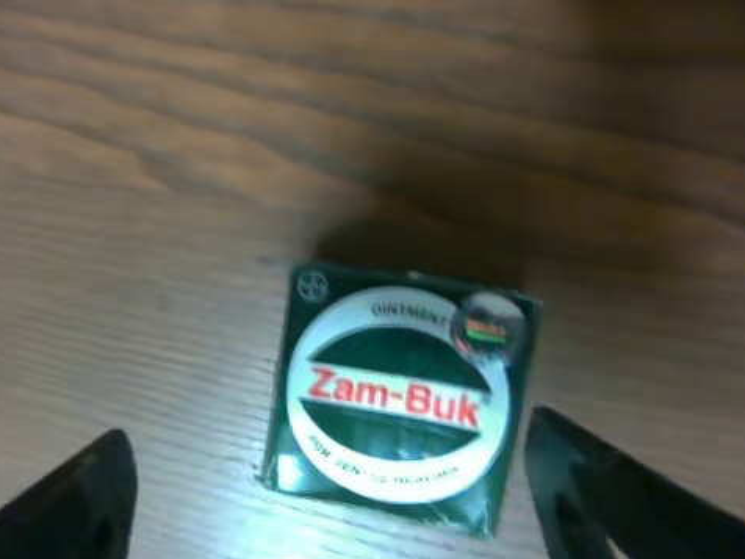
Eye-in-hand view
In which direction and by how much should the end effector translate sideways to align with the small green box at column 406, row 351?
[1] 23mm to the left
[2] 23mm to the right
2
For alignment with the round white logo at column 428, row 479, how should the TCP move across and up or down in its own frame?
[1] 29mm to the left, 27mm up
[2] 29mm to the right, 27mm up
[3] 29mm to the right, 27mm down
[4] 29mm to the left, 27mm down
3
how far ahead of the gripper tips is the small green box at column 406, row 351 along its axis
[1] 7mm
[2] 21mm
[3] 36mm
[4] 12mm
3
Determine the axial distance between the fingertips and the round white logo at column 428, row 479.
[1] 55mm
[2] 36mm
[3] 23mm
3
